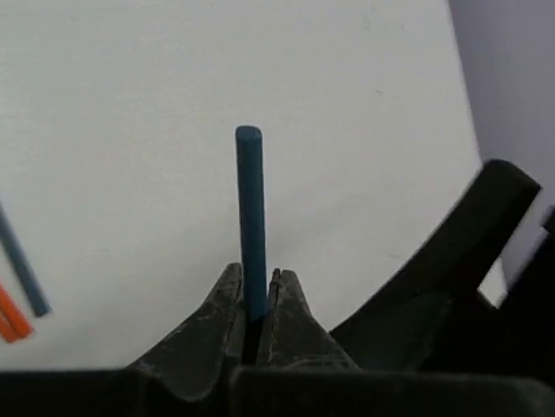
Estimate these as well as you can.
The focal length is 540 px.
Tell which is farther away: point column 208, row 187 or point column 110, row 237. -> point column 208, row 187
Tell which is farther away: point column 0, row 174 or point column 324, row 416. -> point column 0, row 174
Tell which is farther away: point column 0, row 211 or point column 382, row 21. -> point column 382, row 21
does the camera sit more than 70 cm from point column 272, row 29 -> No.
